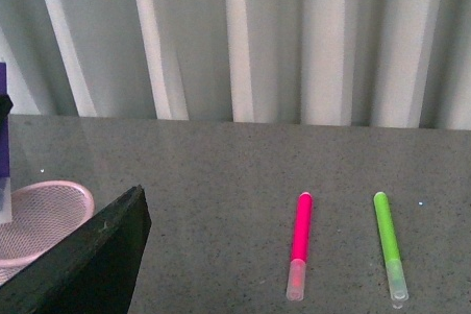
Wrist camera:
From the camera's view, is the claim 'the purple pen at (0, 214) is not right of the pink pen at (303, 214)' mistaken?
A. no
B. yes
A
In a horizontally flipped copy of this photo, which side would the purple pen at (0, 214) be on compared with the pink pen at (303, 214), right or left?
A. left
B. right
B
